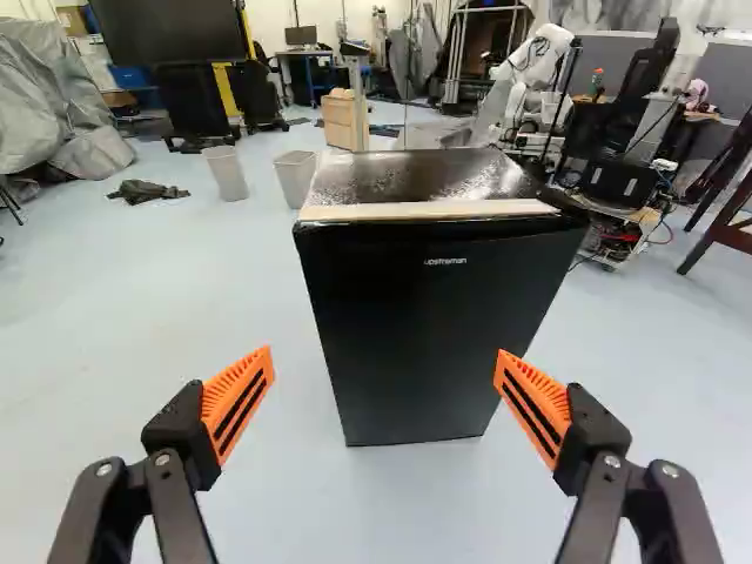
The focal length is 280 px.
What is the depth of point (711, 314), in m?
1.391
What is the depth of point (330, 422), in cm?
97.8
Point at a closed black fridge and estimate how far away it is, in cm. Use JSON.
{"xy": [434, 317], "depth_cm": 55.1}
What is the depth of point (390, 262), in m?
0.460
